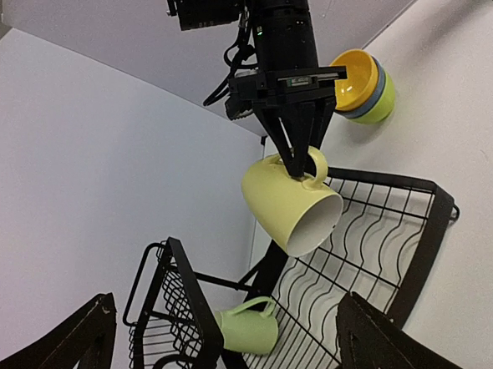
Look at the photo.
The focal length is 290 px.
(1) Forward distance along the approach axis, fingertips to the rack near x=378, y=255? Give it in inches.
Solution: 7.5 inches
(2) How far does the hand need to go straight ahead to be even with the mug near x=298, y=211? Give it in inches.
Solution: 5.9 inches
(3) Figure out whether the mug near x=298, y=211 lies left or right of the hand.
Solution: right
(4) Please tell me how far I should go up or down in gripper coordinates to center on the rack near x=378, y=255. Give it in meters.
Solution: 0.161 meters down
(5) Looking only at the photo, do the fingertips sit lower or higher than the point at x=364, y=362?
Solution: higher
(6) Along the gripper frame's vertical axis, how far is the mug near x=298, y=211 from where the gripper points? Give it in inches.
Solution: 2.3 inches down
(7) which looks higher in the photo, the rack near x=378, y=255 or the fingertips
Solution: the rack near x=378, y=255
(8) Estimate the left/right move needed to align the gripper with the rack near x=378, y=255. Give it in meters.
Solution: 0.203 meters to the right
